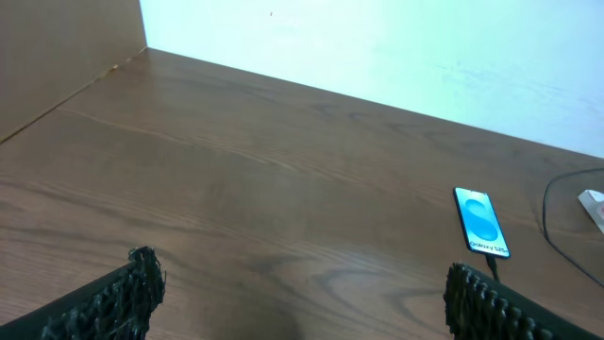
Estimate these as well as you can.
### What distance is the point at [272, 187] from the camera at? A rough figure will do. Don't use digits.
Twenty-two inches.

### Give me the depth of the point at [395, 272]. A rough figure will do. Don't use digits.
Nineteen inches.

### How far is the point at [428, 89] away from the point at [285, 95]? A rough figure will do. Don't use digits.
Fifteen inches.

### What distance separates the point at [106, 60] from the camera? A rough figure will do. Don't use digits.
Twenty-eight inches.

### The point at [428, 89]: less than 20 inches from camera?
No.

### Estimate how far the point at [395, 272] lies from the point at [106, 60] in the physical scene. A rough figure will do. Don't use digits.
Thirty-one inches.

